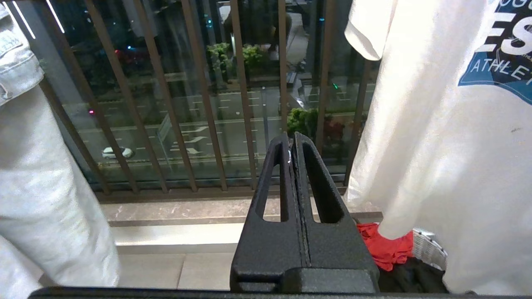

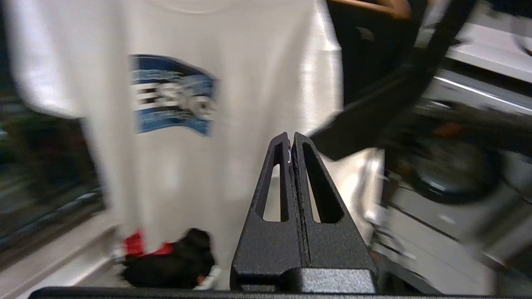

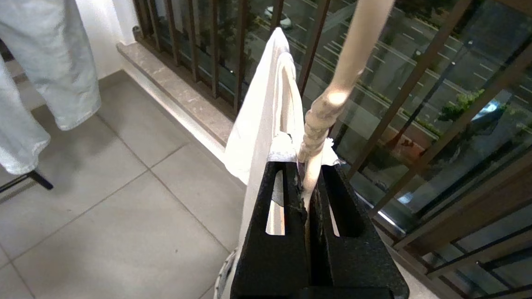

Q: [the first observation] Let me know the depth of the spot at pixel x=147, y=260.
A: Around 127.8 cm.
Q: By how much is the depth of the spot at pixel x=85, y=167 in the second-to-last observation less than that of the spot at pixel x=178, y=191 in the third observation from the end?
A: 19.2 cm.
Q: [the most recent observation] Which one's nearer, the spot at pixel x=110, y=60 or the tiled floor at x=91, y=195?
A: The tiled floor at x=91, y=195.
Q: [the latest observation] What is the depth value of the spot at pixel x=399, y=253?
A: Around 92.7 cm.
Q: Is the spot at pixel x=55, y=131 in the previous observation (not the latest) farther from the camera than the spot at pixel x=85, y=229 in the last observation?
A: No.
